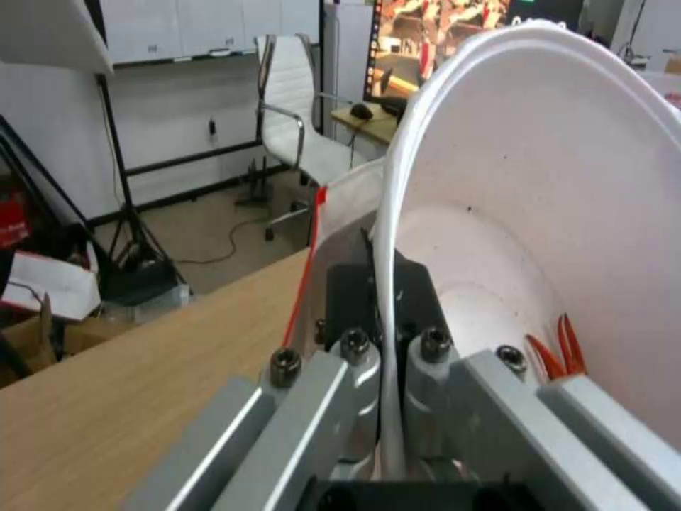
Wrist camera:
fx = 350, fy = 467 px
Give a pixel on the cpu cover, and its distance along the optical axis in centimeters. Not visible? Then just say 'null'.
null
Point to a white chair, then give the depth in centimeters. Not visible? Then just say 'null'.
(299, 120), 188 cm
